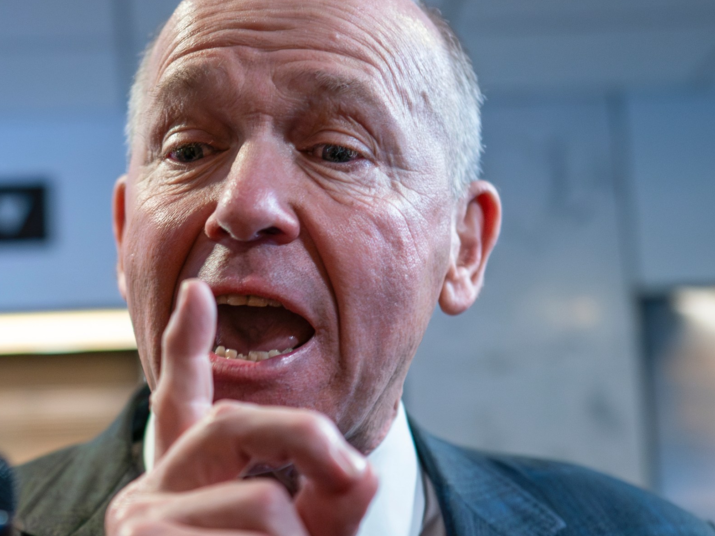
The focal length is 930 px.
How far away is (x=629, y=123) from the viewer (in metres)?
3.60

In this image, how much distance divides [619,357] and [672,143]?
2.79ft

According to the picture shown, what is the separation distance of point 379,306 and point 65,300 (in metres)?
2.68

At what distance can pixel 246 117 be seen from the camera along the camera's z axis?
0.96 meters

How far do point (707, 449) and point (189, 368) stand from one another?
10.9 feet

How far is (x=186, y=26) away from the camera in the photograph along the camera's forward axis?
1064 millimetres

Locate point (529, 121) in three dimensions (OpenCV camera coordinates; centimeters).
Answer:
(65, -55, 357)

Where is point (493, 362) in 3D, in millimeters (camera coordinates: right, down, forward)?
(491, 345, 3418)

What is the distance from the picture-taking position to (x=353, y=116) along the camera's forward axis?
39.4 inches

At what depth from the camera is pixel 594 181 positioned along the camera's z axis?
3573mm

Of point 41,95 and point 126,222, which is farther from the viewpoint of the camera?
point 41,95

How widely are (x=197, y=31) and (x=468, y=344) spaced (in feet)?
8.21

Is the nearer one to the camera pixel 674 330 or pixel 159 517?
pixel 159 517

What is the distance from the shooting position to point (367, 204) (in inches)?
38.7

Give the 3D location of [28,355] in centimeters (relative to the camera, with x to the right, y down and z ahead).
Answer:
(-135, 36, 371)

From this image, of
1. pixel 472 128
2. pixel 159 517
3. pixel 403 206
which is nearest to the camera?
pixel 159 517

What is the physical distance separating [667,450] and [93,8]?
2.54m

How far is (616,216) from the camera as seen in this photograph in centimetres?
357

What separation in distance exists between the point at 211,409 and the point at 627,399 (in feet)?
10.0

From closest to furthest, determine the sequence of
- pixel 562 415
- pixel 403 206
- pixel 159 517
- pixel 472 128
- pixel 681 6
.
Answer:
pixel 159 517 → pixel 403 206 → pixel 472 128 → pixel 681 6 → pixel 562 415

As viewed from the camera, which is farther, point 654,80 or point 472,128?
point 654,80

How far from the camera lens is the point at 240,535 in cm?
54

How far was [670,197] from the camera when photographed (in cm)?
358
